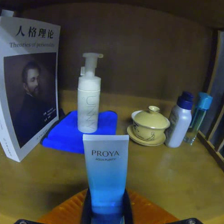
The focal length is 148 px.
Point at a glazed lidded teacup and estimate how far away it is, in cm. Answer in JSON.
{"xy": [149, 125], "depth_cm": 26.8}
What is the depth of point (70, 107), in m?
0.383
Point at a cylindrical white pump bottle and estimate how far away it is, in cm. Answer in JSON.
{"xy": [88, 94], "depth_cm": 25.7}
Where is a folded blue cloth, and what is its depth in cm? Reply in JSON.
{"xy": [67, 133], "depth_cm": 27.8}
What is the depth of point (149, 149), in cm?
29.2
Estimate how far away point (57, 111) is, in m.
0.334
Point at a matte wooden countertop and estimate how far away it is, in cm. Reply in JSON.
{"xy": [3, 185], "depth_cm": 17.3}
